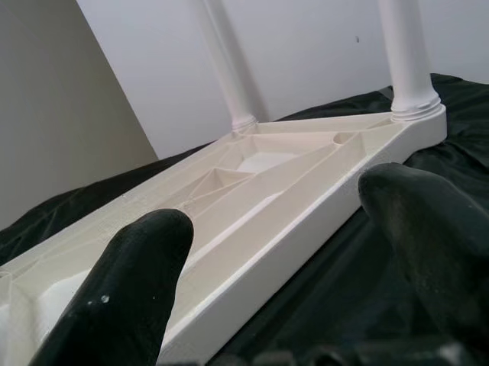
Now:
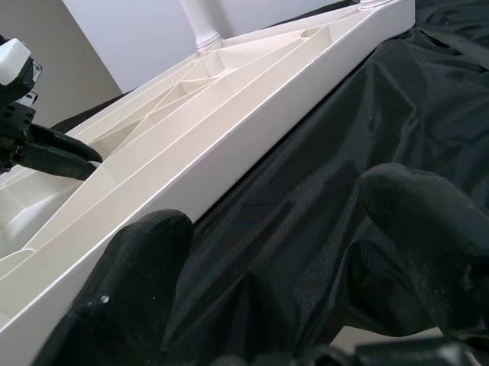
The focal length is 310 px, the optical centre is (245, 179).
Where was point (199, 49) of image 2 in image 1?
[234, 129]
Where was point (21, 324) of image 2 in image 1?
out of view
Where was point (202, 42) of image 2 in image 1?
[238, 124]
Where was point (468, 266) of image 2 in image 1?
on the gripper
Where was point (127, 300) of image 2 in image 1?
on the gripper
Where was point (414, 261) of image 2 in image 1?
on the gripper
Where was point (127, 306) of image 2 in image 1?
on the gripper
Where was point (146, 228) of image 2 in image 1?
on the gripper
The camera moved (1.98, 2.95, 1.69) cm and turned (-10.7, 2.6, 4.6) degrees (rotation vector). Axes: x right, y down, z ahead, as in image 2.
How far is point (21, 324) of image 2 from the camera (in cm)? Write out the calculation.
In image 1: out of view, so can't triangulate
Depth ≈ 11.9 cm
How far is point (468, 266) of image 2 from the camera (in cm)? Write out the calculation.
In image 1: it moves with the camera, so can't triangulate
Depth ≈ 6.1 cm
